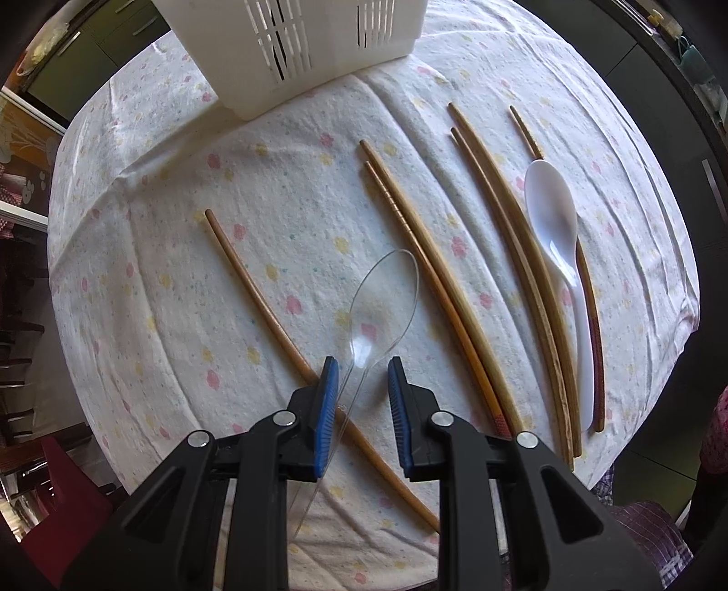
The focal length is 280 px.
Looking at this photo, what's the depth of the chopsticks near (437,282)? Roughly 12.9 centimetres
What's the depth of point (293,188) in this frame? Roughly 13.6 centimetres
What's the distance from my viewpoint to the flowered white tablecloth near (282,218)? Roughly 13.5 centimetres
